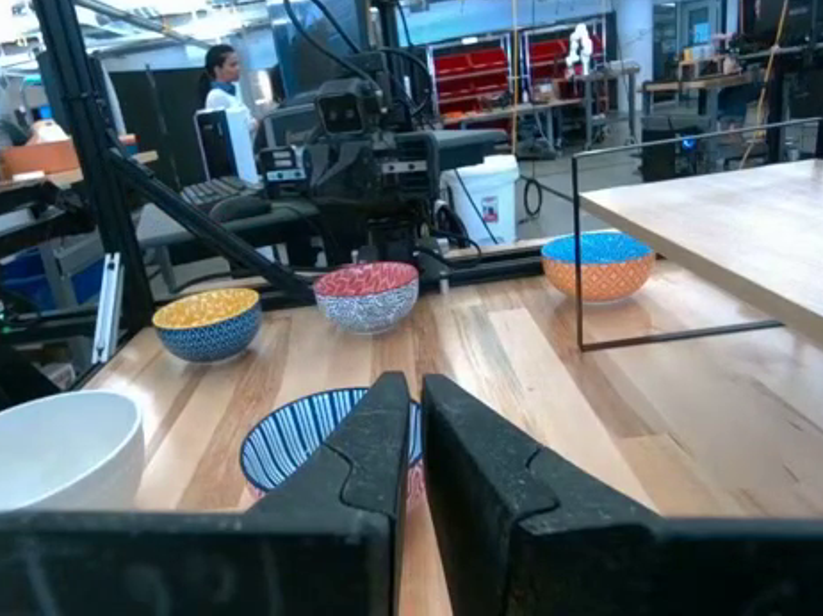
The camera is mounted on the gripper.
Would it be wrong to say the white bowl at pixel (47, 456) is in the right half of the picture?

yes

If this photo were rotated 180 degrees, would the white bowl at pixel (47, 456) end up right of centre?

yes

